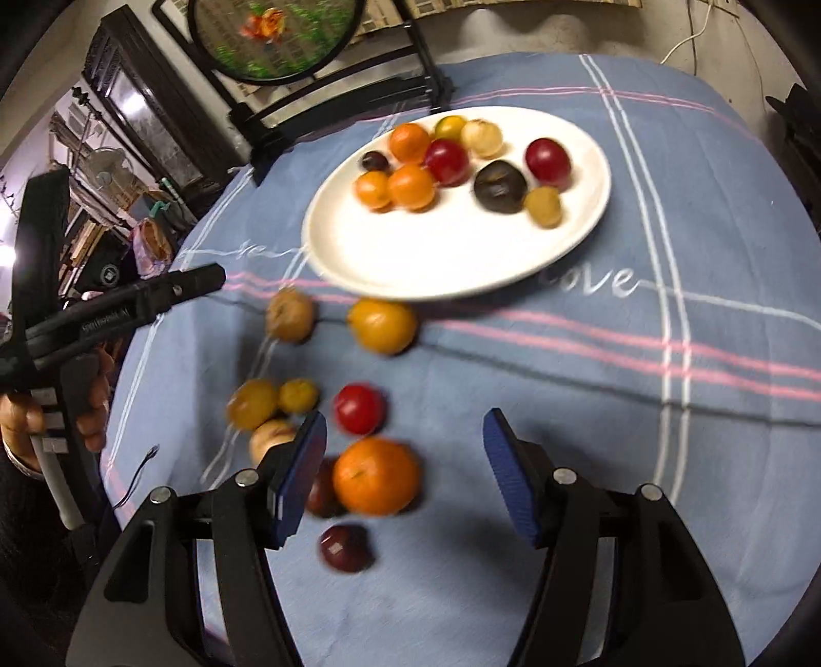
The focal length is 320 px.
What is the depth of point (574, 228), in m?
0.172
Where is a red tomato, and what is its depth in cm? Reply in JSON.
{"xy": [360, 404], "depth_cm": 17.6}
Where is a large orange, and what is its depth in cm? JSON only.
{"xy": [377, 475], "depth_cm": 14.5}
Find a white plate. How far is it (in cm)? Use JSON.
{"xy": [457, 249], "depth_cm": 22.0}
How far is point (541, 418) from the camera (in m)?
0.153
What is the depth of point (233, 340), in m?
0.286
